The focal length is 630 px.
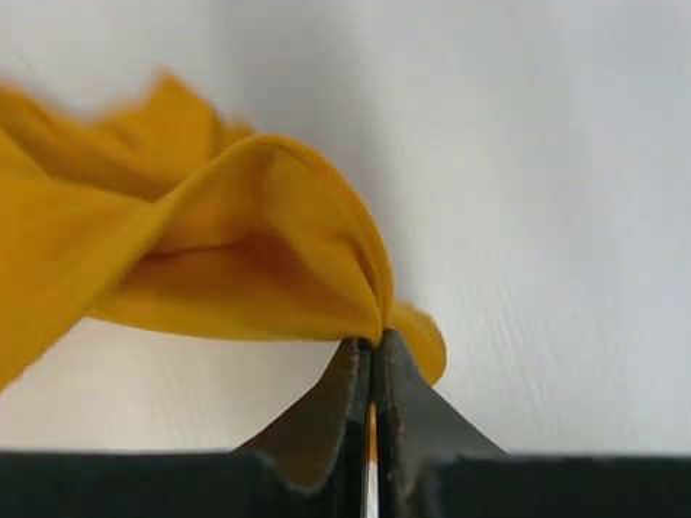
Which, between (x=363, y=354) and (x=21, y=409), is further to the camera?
(x=21, y=409)

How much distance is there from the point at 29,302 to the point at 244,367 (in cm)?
11.1

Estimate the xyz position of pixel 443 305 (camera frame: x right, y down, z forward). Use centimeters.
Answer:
(5.2, 2.4, 32.6)

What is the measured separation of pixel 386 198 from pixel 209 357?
12.3 centimetres

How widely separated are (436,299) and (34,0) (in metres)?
0.264

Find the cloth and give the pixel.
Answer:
[235,240]

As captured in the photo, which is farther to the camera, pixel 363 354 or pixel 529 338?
pixel 529 338

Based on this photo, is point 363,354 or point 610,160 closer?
point 363,354

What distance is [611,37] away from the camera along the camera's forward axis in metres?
0.332

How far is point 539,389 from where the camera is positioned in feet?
1.059

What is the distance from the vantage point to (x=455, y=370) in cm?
32.4

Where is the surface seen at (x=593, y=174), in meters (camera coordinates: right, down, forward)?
(0.132, -0.045, 0.328)

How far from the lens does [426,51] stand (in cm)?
33.3

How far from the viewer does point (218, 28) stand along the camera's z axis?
33.6 cm

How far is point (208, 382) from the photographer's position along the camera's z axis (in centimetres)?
32.6

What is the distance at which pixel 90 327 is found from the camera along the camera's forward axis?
0.328 m

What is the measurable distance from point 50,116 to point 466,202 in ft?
0.723

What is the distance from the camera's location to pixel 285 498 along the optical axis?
1.58 inches
